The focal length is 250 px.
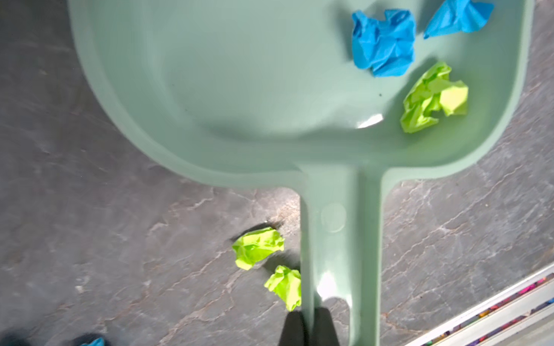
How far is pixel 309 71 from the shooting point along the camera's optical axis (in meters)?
0.12

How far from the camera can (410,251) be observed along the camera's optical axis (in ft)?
0.61

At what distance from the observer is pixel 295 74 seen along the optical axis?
4.54 inches

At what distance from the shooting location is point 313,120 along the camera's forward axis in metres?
0.12

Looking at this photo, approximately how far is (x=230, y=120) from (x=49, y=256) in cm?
15.9

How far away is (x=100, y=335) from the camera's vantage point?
7.84 inches

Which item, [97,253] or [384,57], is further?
[97,253]

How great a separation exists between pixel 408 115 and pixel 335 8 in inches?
2.16

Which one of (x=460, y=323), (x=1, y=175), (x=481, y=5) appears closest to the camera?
(x=481, y=5)

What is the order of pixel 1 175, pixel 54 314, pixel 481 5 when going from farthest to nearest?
pixel 54 314 → pixel 1 175 → pixel 481 5

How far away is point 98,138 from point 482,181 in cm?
25.1

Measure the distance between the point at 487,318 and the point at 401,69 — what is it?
24.6cm

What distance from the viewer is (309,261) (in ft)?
0.27

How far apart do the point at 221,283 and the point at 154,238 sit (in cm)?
5.5

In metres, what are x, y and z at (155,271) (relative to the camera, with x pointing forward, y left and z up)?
(0.184, 0.083, -0.064)

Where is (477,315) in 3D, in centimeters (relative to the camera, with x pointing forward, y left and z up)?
(21.9, -19.1, -12.6)

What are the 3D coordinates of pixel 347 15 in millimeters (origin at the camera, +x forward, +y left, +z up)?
(112, -32, 65)

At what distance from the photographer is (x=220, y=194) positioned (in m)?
0.17

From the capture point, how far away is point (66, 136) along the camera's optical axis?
0.16m

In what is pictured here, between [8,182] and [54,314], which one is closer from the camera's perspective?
[8,182]

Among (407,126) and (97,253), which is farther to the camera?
(97,253)

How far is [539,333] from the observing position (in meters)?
0.22

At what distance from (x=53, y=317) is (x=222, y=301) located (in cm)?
11.6
